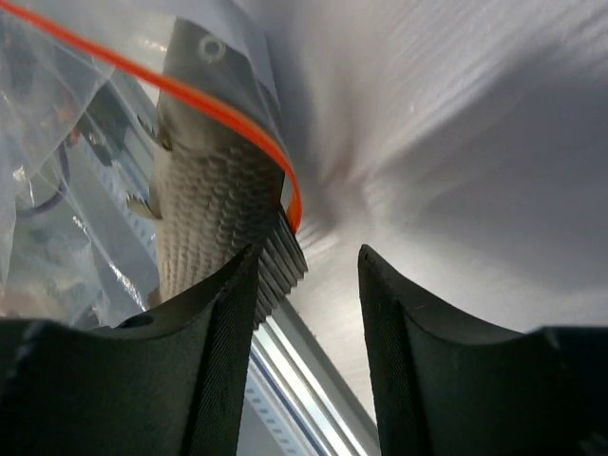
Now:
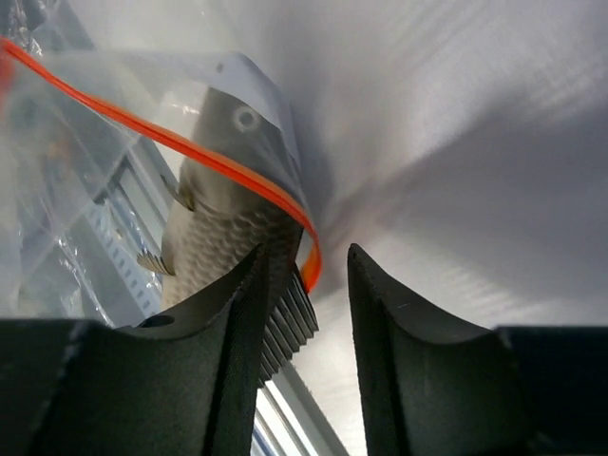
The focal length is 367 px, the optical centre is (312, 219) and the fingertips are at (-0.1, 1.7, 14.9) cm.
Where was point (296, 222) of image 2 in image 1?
[271, 158]
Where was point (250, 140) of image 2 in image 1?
[217, 70]
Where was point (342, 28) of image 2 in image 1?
out of view
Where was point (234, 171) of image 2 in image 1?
[200, 100]
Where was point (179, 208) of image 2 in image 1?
[159, 151]
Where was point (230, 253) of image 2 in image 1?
[209, 191]
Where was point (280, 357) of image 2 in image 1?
[273, 300]
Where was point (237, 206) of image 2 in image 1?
[211, 142]
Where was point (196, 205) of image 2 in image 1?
[172, 145]
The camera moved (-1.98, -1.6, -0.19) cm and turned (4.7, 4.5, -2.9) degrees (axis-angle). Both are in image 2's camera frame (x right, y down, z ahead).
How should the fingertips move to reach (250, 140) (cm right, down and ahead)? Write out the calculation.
Same point in image 1: (217, 70)
Lens distortion: small
Corrected for the turn = (217, 70) rotated by (-4.7, -4.5, 2.9) degrees = (196, 96)
Disparity in x = 196 - 250 = -54 px
Pixels from centre = 196 - 312 = -116 px
Depth = (focal length · move right - pixels from centre · move ahead) / disparity = (367 · (-1.98) - (-116) · (-0.19)) / (-54) = (-726.66 - 22.04) / (-54) = -748.7 / (-54) = 13.9 cm
Right of the camera = (x - centre x) · depth / focal length = (250 - 312) · 13.9 / 367 = -2.3 cm
Down from the camera = (y - centre y) · depth / focal length = (140 - 219) · 13.9 / 367 = -3.0 cm
Offset = (right, down, depth) - fingertips = (-2.3, -3.0, 13.9) - (-0.1, 1.7, 14.9) = (-2.2, -4.7, -1.0) cm
Between the fingers? no
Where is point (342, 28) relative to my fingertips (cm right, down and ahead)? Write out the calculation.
Same point in image 1: out of view, so can't triangulate
Depth ≈ 15.1 cm
Right of the camera = (x - centre x) · depth / focal length = (342 - 312) · 15.1 / 367 = 1.2 cm
Down from the camera = (y - centre y) · depth / focal length = (28 - 219) · 15.1 / 367 = -7.9 cm
Offset = (right, down, depth) - fingertips = (1.2, -7.9, 15.1) - (-0.1, 1.7, 14.9) = (1.3, -9.6, 0.2) cm
Between the fingers? no
